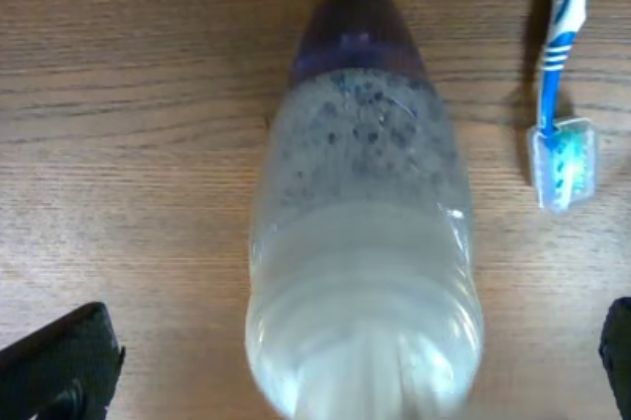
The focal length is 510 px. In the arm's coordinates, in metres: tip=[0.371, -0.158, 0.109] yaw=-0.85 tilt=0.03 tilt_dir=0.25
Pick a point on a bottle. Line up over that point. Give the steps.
Bottle: pixel (357, 210)
Spot straight below the gripper: (360, 110)
Error right in the image ≈ -0.001 m
Error up in the image ≈ 0.025 m (as if seen from straight overhead; perspective puts the point's pixel below the landing spot)
Image right, in the arm's axes = (cos(yaw), sin(yaw)) = (cos(-0.85), sin(-0.85)) = (0.660, -0.751)
Image up, in the arm's axes = (-sin(yaw), cos(yaw)) = (0.751, 0.660)
Move = error right × image right + error up × image up = -0.001 × (0.660, -0.751) + 0.025 × (0.751, 0.660) = (0.018, 0.017) m
New position = tip + move = (0.371, -0.158) + (0.018, 0.017) = (0.389, -0.141) m
Distance to move = √(0.018² + 0.017²) = 0.025 m
Lined up before the move (within 0.02 m)? 0.025 ≥ 0.02, so no
